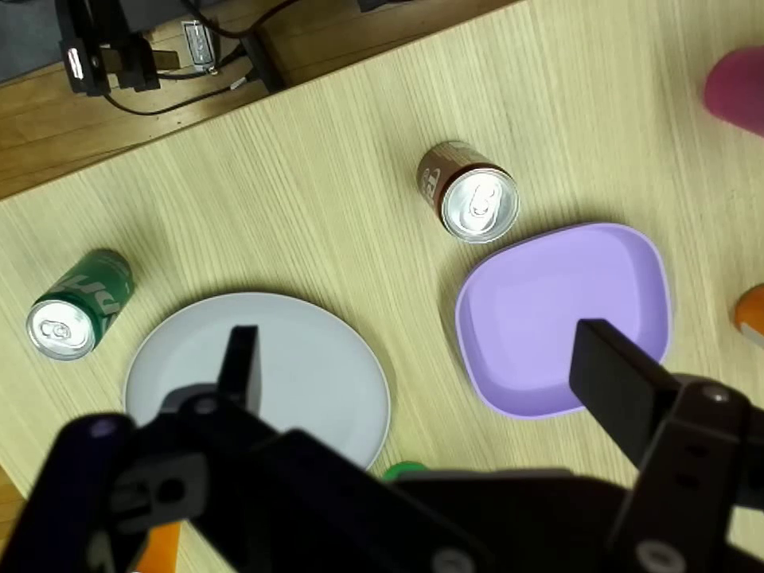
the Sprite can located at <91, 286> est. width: 5.8 cm
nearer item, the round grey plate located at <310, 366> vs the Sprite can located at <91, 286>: the Sprite can
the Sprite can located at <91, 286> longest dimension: 11.2 cm
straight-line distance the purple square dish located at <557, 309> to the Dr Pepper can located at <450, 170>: 20.7 cm
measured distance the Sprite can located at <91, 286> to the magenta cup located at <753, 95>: 51.1 cm
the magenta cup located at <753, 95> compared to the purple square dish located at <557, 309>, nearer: the magenta cup
